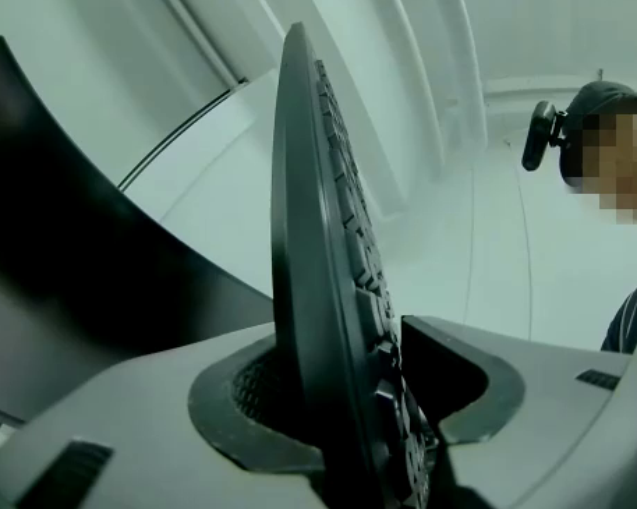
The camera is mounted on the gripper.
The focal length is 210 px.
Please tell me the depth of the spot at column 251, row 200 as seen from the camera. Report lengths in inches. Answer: 21.5 in.
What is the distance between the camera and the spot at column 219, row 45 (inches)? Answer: 18.2 in.
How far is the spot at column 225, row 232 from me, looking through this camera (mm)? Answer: 520 mm.
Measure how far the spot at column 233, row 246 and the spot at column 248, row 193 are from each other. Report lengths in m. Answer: 0.143 m.
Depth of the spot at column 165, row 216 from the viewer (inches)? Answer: 16.2 in.
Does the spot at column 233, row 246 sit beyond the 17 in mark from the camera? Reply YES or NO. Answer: YES.
